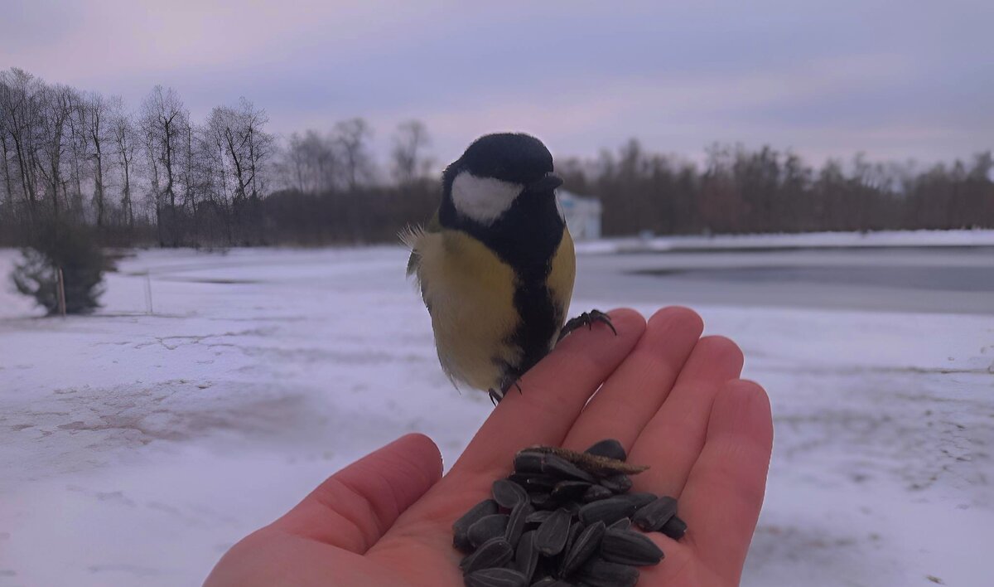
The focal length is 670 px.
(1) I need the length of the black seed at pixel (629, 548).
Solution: 14 mm
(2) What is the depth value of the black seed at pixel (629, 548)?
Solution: 148 mm
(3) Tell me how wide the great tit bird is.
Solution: 43 mm
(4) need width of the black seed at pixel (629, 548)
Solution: 7 mm
